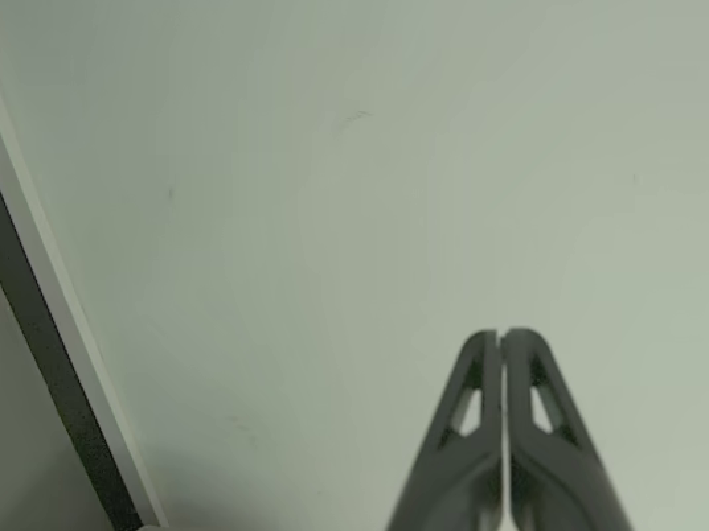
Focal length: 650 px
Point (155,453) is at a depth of 32.3 inches.
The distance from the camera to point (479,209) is 22.9 inches.
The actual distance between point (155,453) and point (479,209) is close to 19.8 inches.
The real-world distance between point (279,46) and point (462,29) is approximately 5.8 inches.
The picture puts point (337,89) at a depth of 21.9 inches.
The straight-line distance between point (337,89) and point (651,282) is 13.2 inches.
